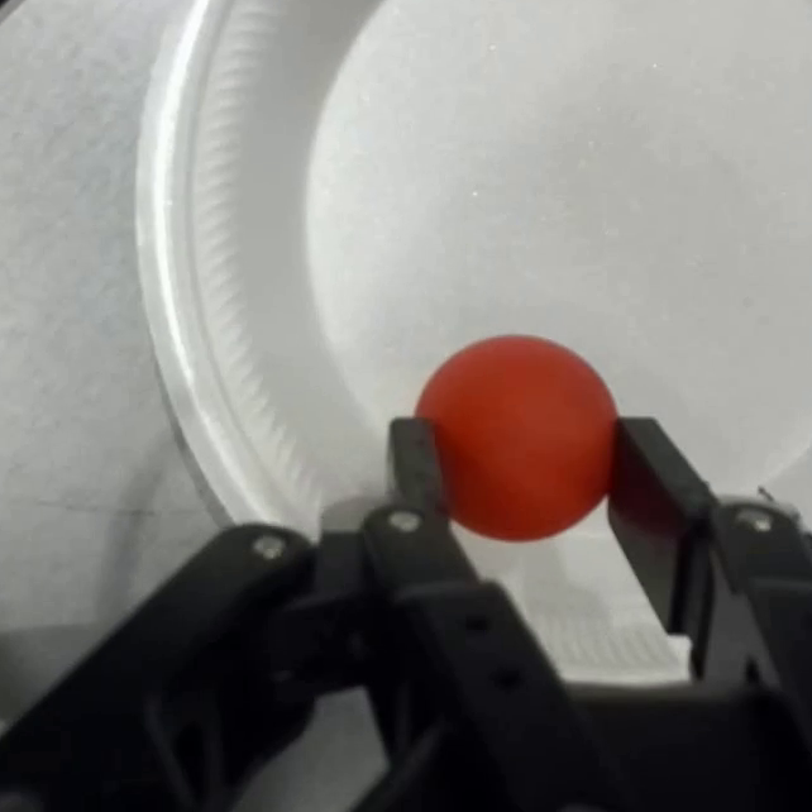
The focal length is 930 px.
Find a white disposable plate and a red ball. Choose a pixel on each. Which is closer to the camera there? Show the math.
White disposable plate: at (610, 143), depth: about 22.6 cm
Red ball: at (515, 431), depth: about 15.9 cm
Depths: 15.9 < 22.6
Closer to the camera: red ball
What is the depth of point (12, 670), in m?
0.216
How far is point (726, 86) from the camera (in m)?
0.229
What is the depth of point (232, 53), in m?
0.193
